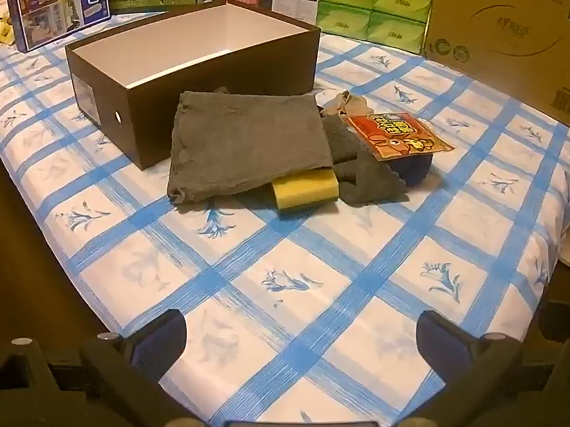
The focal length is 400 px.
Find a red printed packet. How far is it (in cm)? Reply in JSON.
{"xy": [396, 136], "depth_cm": 49.3}
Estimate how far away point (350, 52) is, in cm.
81.1
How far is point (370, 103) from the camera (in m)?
0.656
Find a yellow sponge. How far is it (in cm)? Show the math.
Location: (306, 195)
Edges: (274, 197), (337, 181)
Apparent span = √((337 − 274)² + (197 − 181)²) = 65 px
Physical span ≈ 7.2 cm
Depth = focal length × physical span ÷ apparent span = 400 × 7.2 ÷ 65 = 44.3 cm
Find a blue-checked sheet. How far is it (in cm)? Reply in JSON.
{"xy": [314, 285], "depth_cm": 38.8}
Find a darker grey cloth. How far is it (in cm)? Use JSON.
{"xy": [362, 173], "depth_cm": 46.1}
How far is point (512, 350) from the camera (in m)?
0.079
